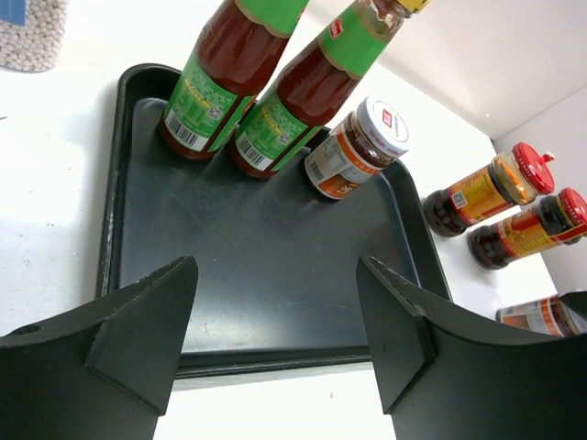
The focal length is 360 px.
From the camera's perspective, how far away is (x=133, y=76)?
0.27 m

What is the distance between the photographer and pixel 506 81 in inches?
27.05

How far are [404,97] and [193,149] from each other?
18.24 inches

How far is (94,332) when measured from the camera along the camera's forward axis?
7.4 cm

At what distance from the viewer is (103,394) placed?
7.7 centimetres

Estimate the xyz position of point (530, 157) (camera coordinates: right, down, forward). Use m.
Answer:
(0.267, -0.074, 0.388)

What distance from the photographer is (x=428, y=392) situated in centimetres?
7.4

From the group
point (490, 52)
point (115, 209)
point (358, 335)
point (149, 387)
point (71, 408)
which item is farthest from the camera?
point (490, 52)

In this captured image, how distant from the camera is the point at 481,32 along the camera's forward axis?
0.59m

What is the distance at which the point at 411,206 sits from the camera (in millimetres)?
433

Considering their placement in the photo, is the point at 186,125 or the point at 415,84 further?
the point at 415,84

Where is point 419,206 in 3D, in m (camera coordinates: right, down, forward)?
(0.159, -0.022, 0.428)

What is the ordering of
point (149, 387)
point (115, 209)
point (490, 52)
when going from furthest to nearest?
point (490, 52) → point (115, 209) → point (149, 387)

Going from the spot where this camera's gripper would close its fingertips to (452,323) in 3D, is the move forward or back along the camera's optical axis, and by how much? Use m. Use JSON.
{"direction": "back", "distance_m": 0.073}

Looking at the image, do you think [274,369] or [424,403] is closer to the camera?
[424,403]

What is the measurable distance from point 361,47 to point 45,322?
8.62 inches

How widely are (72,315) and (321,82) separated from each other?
210 millimetres

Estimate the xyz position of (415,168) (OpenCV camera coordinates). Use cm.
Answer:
(18.7, -8.3, 51.9)

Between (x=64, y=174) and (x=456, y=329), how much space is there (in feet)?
0.81

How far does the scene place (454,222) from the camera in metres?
0.45

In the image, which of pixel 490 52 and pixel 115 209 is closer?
pixel 115 209

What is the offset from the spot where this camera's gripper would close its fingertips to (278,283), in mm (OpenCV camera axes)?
(-2, 31, 140)

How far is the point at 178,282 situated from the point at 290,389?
167 mm

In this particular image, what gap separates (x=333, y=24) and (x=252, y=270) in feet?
0.60

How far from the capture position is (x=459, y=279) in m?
0.46

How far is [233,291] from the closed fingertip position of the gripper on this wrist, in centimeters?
12.3

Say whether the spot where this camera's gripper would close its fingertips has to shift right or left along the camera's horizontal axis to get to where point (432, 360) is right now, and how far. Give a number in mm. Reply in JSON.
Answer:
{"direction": "right", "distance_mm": 34}
